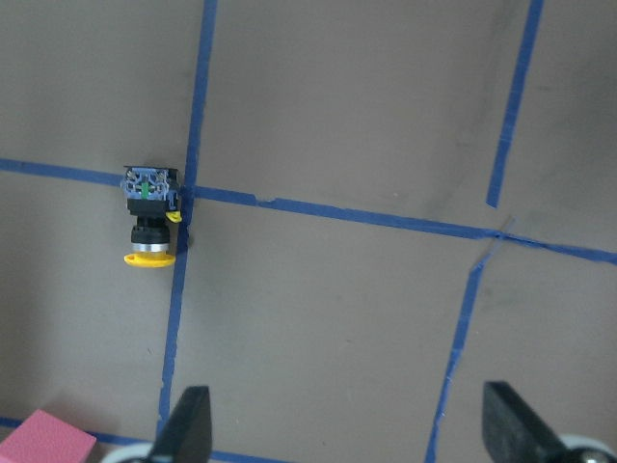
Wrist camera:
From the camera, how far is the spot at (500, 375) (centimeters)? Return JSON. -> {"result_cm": 38.3}
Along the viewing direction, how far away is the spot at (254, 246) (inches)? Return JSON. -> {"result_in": 14.6}
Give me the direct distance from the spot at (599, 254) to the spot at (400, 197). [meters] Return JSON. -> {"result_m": 0.169}
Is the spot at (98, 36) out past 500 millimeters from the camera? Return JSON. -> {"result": false}
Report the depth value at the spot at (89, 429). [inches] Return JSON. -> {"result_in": 16.0}
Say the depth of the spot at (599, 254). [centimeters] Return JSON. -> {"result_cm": 36.3}
